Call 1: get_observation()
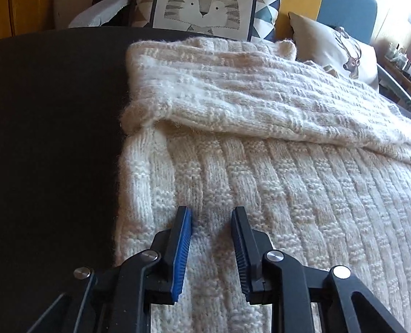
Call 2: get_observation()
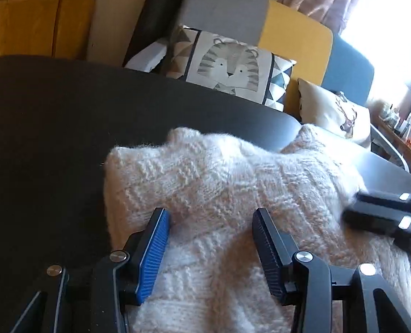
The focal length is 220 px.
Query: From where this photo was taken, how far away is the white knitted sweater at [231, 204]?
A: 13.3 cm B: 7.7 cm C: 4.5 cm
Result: A
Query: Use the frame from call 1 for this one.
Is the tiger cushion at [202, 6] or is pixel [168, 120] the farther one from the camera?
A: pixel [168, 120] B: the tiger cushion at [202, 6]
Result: B
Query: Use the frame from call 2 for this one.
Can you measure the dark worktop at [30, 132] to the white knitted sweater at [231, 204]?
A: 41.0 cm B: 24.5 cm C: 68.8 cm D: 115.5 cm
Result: B
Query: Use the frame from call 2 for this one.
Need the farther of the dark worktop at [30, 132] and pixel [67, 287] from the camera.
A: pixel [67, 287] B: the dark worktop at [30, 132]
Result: B
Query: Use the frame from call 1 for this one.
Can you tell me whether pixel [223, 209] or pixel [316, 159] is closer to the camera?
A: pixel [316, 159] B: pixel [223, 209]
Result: B
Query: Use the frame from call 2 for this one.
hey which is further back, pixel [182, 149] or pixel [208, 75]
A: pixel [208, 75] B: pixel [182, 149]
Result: A
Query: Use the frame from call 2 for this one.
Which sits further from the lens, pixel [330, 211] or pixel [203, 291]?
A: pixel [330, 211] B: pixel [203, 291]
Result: A
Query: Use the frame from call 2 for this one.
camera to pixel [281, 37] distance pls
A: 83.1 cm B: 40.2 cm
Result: A
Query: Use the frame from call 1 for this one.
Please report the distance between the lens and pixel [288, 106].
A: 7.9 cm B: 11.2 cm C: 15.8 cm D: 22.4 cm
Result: C
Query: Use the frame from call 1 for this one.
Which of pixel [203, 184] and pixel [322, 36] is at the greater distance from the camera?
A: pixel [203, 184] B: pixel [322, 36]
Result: B
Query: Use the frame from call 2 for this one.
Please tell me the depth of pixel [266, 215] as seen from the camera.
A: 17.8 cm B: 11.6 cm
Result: B
